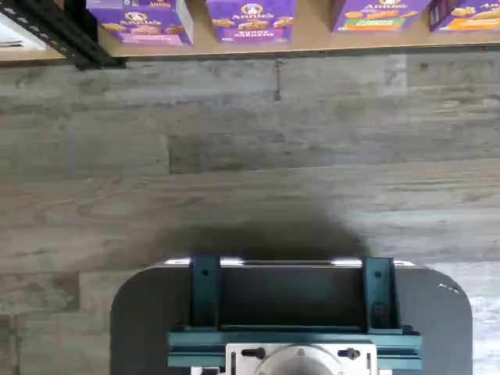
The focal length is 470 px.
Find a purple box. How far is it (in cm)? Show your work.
Location: (240, 21)
Edge pixels: (212, 21), (293, 21)
Span in the image = 293 − 212 = 81 px
True span ≈ 13.7 cm
Depth = focal length × true span ÷ span in the image = 470 × 13.7 ÷ 81 = 79.5 cm
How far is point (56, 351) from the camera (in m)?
0.989
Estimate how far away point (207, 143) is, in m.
0.992
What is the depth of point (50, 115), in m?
1.003
